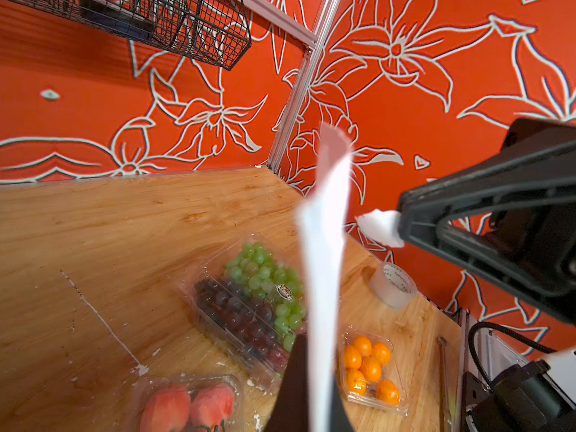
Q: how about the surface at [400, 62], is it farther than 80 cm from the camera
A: nope
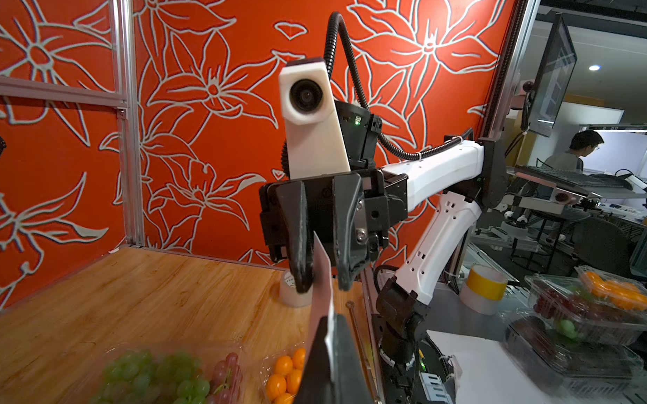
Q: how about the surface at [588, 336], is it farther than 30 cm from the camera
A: yep
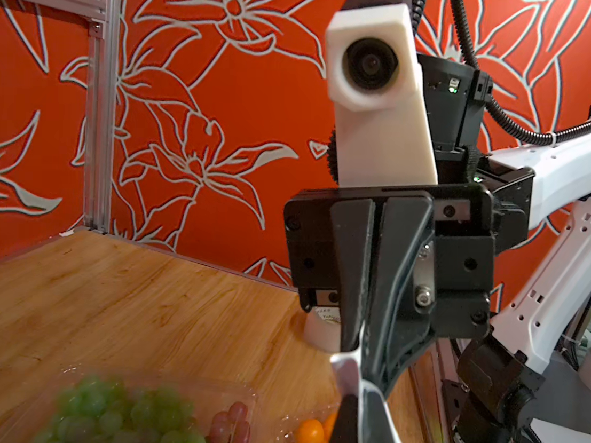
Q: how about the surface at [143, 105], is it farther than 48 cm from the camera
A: yep
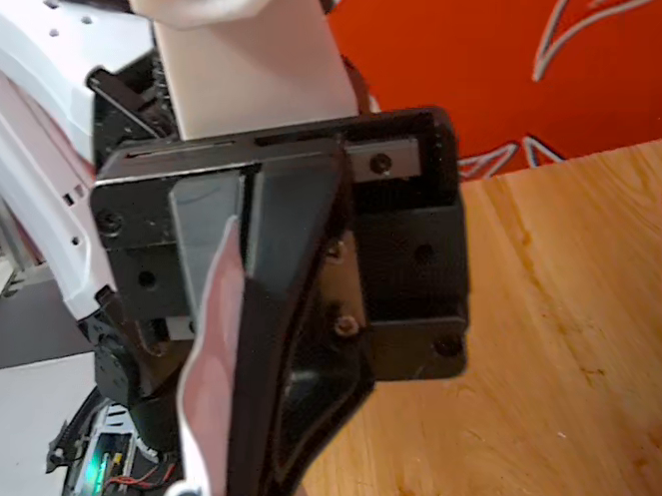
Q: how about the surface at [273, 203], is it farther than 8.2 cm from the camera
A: yep
